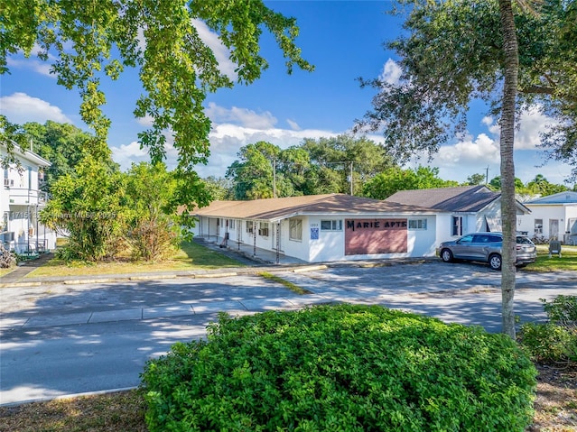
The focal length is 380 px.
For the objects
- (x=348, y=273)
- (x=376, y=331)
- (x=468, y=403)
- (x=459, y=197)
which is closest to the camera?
(x=468, y=403)

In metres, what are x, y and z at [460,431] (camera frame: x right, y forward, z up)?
(1.41, 3.11, -1.77)

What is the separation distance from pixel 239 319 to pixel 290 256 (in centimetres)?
1850

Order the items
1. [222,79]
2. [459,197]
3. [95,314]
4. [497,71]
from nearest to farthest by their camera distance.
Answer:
[222,79]
[95,314]
[497,71]
[459,197]

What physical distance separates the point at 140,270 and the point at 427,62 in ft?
49.9

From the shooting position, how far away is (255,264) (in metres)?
20.5

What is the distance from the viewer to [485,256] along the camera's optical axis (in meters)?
19.6

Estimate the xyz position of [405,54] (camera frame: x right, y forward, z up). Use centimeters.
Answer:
(415, 1338, 571)

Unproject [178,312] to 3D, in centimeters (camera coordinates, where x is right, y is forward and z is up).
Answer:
(-307, 1054, -269)

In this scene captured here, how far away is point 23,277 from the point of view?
15.9 meters

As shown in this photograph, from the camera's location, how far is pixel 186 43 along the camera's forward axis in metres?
6.12

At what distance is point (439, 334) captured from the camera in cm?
417

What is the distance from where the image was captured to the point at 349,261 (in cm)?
2167

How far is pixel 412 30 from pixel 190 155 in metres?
11.3

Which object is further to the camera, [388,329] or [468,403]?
[388,329]

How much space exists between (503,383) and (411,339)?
2.92ft

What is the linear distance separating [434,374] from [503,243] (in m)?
4.08

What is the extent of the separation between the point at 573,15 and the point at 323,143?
158 ft

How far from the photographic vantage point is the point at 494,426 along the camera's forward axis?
319 centimetres

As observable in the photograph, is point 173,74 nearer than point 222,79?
Yes

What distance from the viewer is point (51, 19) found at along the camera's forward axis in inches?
259

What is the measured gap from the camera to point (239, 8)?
5.18m

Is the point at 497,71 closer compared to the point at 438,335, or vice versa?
the point at 438,335
